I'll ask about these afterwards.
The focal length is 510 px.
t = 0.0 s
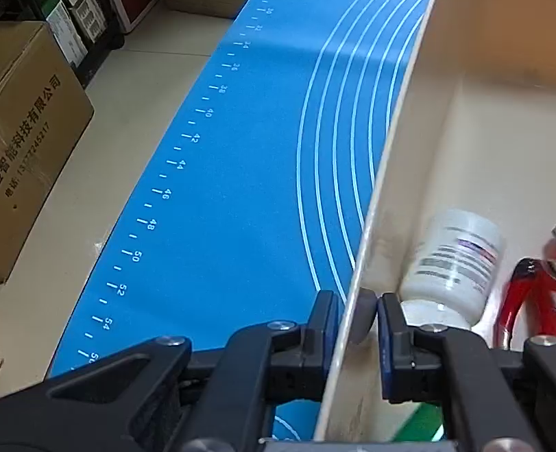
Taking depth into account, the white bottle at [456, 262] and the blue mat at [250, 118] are 152 millimeters apart.
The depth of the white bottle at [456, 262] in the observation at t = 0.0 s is 194 millimeters.
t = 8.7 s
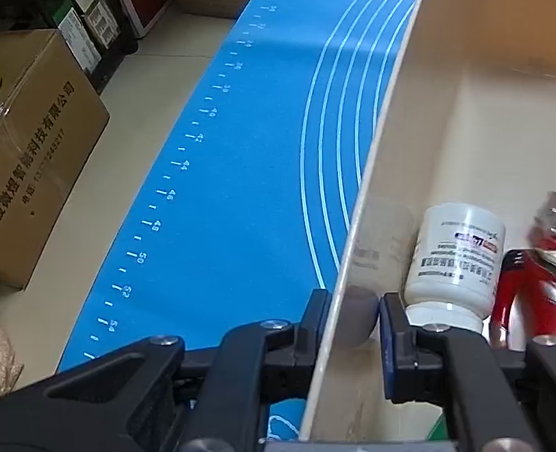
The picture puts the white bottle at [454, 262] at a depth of 187 millimeters.
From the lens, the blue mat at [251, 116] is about 289 millimeters away.
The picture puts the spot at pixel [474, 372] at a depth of 79 millimeters.
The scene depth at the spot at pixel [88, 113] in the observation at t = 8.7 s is 890 millimeters.
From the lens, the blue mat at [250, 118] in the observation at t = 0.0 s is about 292 millimeters away.
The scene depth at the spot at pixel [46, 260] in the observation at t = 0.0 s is 801 millimeters.
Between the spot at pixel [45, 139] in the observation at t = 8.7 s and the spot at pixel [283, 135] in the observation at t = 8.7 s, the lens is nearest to the spot at pixel [283, 135] in the observation at t = 8.7 s.
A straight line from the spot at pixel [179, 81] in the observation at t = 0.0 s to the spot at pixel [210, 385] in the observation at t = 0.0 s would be 944 millimeters long.
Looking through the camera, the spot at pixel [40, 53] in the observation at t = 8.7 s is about 748 millimeters away.
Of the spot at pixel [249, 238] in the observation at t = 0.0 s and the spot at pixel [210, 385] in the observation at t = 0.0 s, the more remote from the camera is the spot at pixel [249, 238] in the observation at t = 0.0 s.
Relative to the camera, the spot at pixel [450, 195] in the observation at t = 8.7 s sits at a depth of 236 millimeters.
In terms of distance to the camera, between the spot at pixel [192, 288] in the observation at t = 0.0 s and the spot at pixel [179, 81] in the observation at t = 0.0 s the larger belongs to the spot at pixel [179, 81] in the observation at t = 0.0 s.
